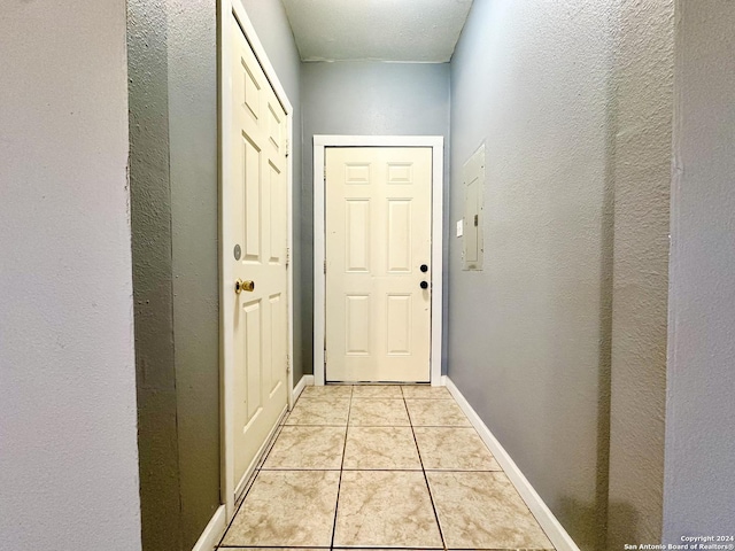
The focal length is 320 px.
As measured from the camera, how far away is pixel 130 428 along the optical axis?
68cm

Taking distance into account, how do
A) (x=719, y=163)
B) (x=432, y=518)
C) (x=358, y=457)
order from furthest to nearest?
(x=358, y=457) → (x=432, y=518) → (x=719, y=163)

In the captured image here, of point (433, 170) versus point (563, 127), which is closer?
point (563, 127)

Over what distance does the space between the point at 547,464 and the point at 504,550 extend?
309 mm

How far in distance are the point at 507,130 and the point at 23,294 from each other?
1.74 m

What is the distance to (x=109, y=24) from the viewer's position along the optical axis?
65 cm

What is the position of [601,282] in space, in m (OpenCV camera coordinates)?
(0.64, 0.02, 0.88)

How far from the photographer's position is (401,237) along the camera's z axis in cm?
257

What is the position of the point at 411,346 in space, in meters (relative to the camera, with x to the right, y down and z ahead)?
(0.36, 0.58, 2.60)

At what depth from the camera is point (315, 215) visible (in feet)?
8.36

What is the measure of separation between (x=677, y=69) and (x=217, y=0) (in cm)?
135

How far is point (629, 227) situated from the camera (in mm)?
702

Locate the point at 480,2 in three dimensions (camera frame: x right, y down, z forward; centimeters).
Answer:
(65, -158, 185)

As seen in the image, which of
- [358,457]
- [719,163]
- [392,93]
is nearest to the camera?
[719,163]

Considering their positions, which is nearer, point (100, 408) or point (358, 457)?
point (100, 408)

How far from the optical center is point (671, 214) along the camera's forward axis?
0.61 metres

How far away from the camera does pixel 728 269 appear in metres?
0.61

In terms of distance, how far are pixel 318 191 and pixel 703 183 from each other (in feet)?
7.39

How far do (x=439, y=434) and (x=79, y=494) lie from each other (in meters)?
1.57

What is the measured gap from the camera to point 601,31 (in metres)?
0.87

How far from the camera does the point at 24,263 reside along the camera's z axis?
666 millimetres

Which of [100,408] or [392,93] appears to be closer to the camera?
[100,408]

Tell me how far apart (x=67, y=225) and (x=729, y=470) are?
1417mm
